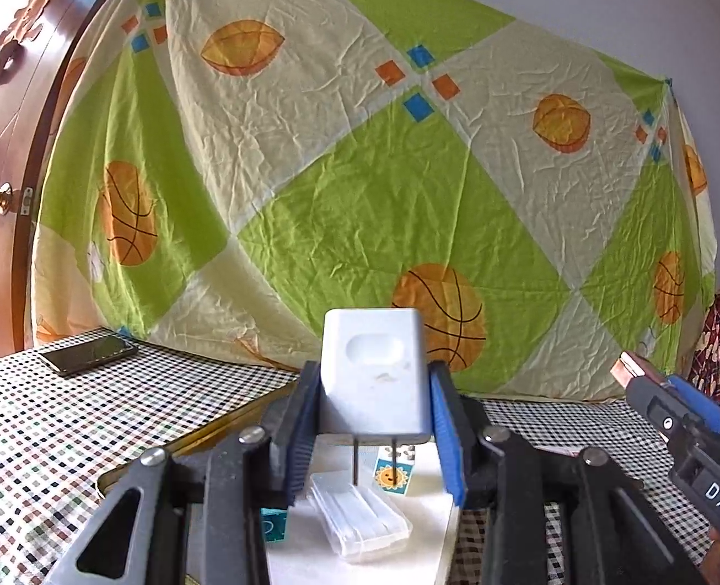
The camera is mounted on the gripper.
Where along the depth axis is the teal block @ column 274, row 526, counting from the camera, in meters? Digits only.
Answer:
0.175
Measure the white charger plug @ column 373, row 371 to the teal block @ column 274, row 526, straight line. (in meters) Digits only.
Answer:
0.155
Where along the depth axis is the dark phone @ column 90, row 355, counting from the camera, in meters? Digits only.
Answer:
0.355
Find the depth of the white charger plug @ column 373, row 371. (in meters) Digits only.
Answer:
0.108
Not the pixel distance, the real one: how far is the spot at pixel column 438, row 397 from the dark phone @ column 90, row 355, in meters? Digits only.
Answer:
0.482
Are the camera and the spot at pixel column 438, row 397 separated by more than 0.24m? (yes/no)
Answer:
No
